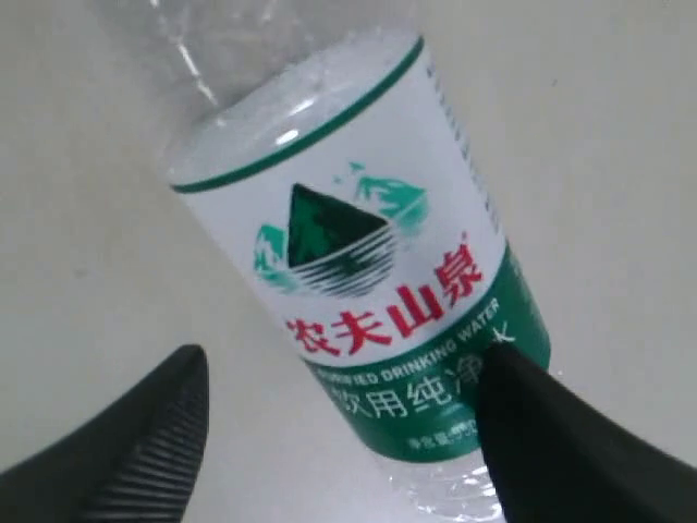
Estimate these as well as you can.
**Question:** Where do I need to move, side to side and up and down, to be pointing at the label?
**Answer:** 0.4 centimetres right and 3.9 centimetres up

**Question:** distance camera the label
**Answer:** 9.6 centimetres

